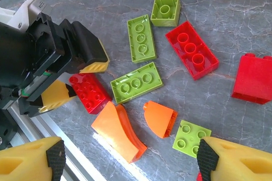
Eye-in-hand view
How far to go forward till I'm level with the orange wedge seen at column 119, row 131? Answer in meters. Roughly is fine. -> 0.10
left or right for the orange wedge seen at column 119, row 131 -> left
